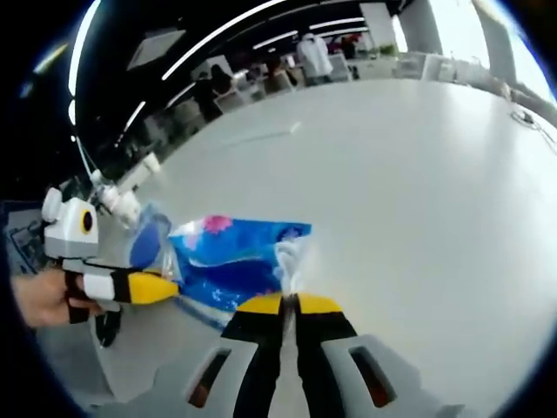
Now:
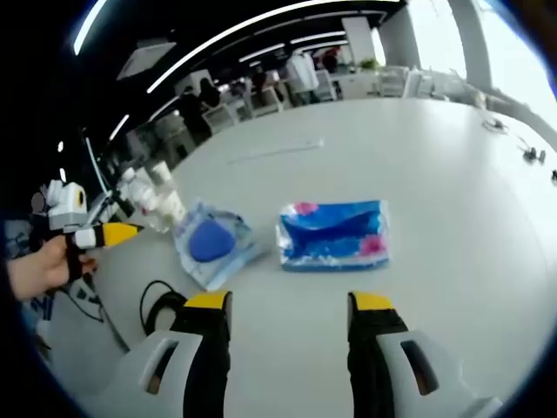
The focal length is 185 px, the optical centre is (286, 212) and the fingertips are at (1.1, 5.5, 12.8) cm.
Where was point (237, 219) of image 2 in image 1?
[168, 225]
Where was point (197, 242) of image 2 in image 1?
[138, 246]
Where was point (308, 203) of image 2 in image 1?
[222, 216]
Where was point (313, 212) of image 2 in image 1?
[222, 231]
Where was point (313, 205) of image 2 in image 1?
[227, 219]
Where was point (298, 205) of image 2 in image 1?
[209, 219]
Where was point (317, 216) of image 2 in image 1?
[222, 240]
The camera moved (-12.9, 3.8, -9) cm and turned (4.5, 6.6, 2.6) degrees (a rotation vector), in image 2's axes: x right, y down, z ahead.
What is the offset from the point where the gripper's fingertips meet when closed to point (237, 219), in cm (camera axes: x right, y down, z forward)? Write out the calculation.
In image 1: (168, 225)
Lens distortion: too large to triangulate
Depth by eye ~ 31.6 cm
Right of the camera ~ -8.7 cm
Down from the camera ~ 1.2 cm
Offset = (right, down, depth) - fingertips = (-8.7, 1.2, 31.6) - (1.1, 5.5, 12.8) = (-9.8, -4.3, 18.8) cm
If I closed now, would that point be between the fingertips? no
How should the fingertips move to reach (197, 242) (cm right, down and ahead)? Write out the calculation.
In image 1: (138, 246)
Lens distortion: too large to triangulate
Depth by eye ~ 29.3 cm
Right of the camera ~ -15.4 cm
Down from the camera ~ 5.2 cm
Offset = (right, down, depth) - fingertips = (-15.4, 5.2, 29.3) - (1.1, 5.5, 12.8) = (-16.5, -0.3, 16.5) cm
If I closed now, would that point be between the fingertips? no
